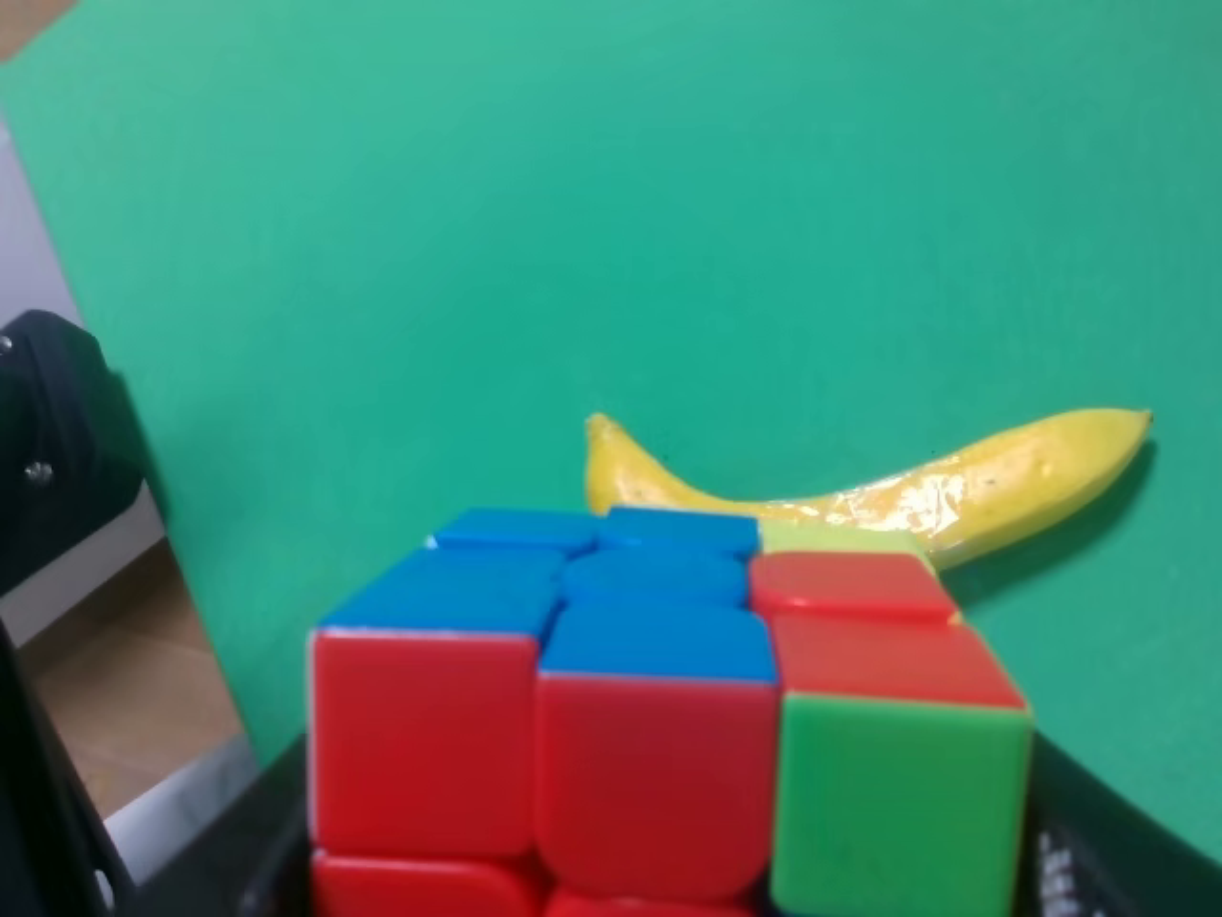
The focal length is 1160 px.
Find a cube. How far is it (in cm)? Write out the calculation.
Pixel: (655, 740)
Edges: (537, 747), (774, 758)
Size in the image = sqrt((774 - 537)^2 + (758 - 747)^2) = 237 px
Actual size ≈ 1.8 cm
Distance from the camera = focal length * actual size / size in the image = 1160 * 1.8 / 237 = 8.8 cm
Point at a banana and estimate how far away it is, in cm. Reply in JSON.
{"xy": [1016, 482], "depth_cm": 31.9}
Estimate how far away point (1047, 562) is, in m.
0.340
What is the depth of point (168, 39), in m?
0.482
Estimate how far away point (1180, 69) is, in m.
0.348
